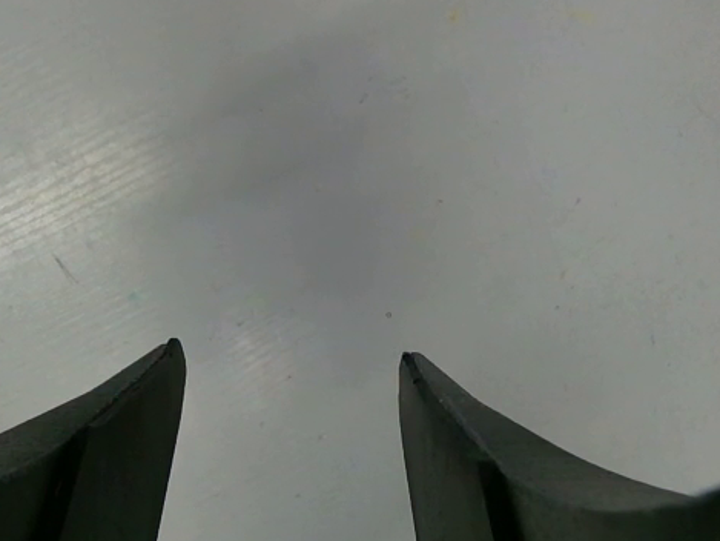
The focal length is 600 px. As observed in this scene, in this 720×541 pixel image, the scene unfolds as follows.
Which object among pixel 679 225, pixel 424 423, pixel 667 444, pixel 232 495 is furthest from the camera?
pixel 667 444

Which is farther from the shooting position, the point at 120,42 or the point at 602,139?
the point at 602,139

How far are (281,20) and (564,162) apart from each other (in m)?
0.167

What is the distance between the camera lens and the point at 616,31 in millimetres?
330

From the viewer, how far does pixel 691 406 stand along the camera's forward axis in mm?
395

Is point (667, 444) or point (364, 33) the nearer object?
point (364, 33)

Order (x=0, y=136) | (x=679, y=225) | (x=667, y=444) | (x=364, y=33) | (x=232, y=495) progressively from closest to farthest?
1. (x=0, y=136)
2. (x=364, y=33)
3. (x=232, y=495)
4. (x=679, y=225)
5. (x=667, y=444)

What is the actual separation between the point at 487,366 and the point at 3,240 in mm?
256

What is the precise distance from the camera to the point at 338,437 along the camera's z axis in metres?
0.325

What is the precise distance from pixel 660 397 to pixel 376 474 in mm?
189

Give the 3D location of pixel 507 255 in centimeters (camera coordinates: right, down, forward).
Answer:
(8.0, -0.8, 33.5)

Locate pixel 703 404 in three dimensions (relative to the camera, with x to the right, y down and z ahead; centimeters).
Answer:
(22.1, 8.7, 39.7)

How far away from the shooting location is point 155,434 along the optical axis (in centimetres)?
12.0

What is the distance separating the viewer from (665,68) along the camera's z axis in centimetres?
34.3

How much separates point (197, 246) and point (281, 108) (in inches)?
3.03

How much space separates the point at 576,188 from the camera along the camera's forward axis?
34.0 centimetres

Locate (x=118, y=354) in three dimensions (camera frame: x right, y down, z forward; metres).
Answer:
(-0.117, 0.041, 0.282)

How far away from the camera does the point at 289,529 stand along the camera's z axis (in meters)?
0.326

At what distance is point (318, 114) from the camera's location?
0.291 metres

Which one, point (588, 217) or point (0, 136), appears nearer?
point (0, 136)

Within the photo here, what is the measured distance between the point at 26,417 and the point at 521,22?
0.313 meters

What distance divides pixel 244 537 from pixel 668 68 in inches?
13.63

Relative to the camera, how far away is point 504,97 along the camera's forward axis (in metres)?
0.318
